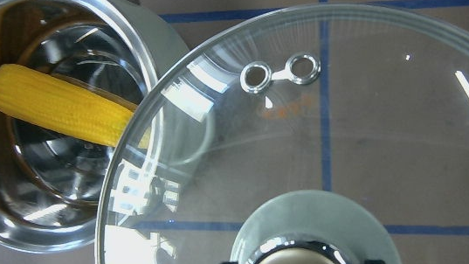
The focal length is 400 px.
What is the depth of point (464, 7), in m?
0.413
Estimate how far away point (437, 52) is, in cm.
18.8
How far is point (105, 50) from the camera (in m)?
0.414
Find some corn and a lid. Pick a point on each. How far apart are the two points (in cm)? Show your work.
Corn: pixel (25, 93), depth ≈ 39.2 cm
Lid: pixel (322, 76), depth ≈ 21.3 cm
Gap in the image plane ≈ 26.8 cm
Depth gap = 39.2 − 21.3 = 17.9 cm
Distance = √(gap in the image plane² + depth gap²) = √(26.8² + 17.9²) = 32.2 cm
